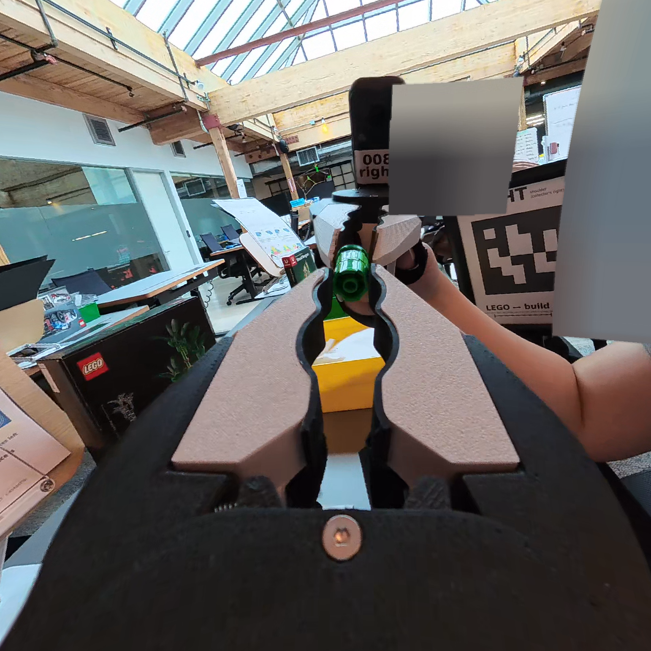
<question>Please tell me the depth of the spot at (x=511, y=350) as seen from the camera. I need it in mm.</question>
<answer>338</answer>
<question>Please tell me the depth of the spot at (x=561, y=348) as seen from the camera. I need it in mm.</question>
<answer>649</answer>
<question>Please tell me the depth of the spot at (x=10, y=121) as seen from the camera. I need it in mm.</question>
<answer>4184</answer>
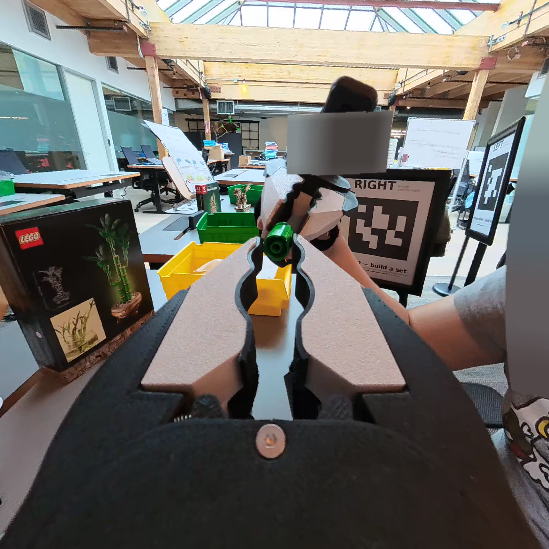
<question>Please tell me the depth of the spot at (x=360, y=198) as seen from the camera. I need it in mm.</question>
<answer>622</answer>
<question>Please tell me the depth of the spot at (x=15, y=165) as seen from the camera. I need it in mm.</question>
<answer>2574</answer>
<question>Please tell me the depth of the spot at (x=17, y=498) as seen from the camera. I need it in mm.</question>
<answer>296</answer>
